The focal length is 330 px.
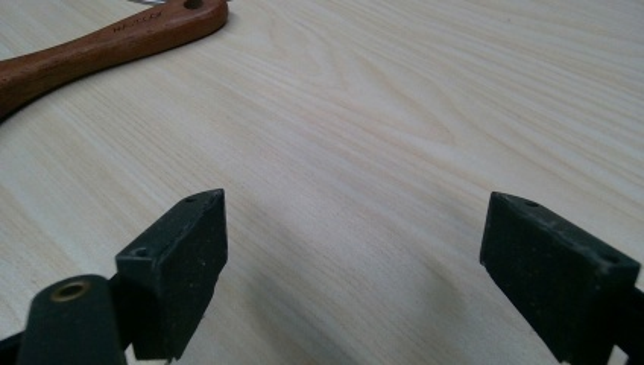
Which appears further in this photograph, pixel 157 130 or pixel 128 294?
pixel 157 130

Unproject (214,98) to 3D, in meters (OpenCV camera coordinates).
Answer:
(-0.050, -0.039, 0.154)

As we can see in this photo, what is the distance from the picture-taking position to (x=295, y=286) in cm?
11.1

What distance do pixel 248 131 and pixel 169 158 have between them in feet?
0.113

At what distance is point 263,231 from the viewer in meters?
0.121

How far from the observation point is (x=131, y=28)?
15.9 cm

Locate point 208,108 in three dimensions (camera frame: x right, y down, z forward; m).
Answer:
(-0.051, -0.034, 0.151)

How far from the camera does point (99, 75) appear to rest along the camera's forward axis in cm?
16.0

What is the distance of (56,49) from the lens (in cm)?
14.9

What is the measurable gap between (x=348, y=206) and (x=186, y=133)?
77 millimetres

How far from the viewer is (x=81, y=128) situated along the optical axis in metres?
0.142

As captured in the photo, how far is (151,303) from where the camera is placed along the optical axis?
60 millimetres

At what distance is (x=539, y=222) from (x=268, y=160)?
0.320 ft

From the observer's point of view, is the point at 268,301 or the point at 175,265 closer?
the point at 175,265

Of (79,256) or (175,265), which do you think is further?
(79,256)

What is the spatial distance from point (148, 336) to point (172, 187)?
7.6 centimetres

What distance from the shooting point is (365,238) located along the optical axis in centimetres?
12.1
